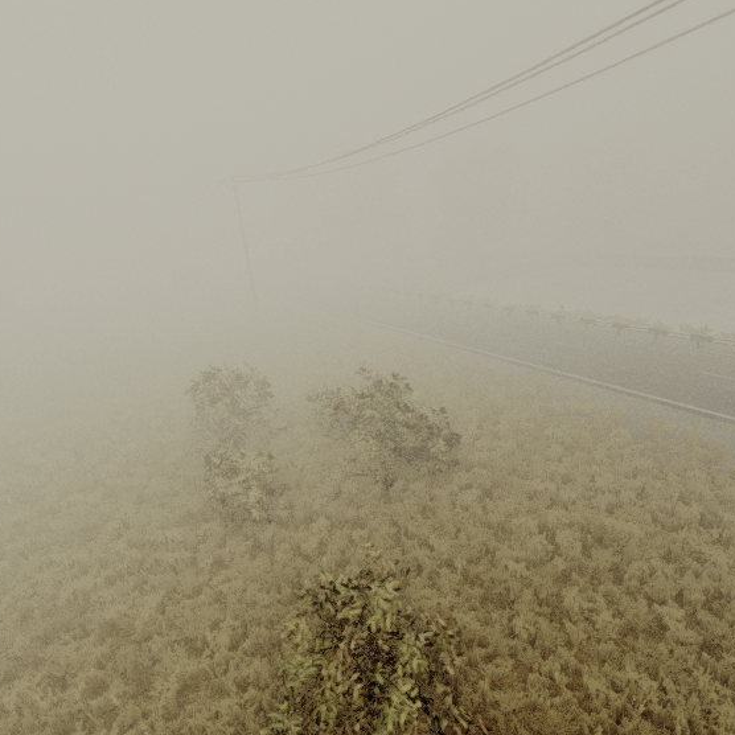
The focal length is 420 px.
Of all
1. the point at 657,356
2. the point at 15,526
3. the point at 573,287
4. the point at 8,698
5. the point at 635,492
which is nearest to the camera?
the point at 8,698

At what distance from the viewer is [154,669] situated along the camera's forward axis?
27.6 ft

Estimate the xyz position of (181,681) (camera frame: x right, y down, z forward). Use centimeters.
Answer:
(-333, 564, 796)

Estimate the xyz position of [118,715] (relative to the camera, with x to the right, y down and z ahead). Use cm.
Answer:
(-433, 606, 776)

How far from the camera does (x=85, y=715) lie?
7.83 meters

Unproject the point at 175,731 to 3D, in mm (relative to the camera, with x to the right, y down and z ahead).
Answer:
(-3124, 5931, 7236)

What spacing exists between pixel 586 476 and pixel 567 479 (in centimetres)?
53

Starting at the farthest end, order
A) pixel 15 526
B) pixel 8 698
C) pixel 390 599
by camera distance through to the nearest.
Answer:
pixel 15 526, pixel 8 698, pixel 390 599

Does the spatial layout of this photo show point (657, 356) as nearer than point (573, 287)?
Yes

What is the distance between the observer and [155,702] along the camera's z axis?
762 cm

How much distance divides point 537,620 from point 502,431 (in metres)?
7.45

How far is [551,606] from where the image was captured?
8794 millimetres

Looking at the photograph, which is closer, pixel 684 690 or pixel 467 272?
pixel 684 690

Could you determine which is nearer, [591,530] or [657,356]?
[591,530]

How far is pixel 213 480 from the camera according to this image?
38.0 feet

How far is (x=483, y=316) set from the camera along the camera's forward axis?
31232 millimetres

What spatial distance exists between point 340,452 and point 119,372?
18.1 meters
